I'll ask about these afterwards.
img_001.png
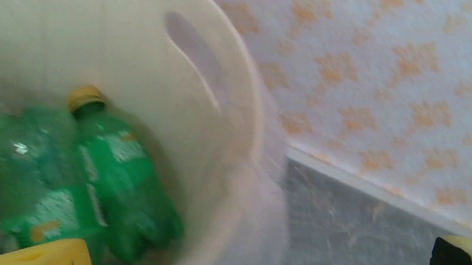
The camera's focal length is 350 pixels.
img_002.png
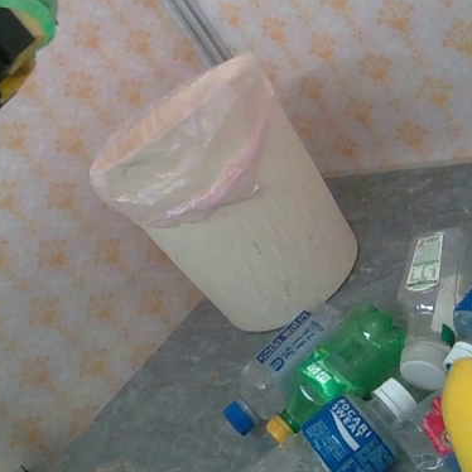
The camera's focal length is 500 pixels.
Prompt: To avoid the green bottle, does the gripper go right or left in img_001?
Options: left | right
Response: right

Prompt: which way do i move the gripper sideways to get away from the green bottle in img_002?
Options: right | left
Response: left

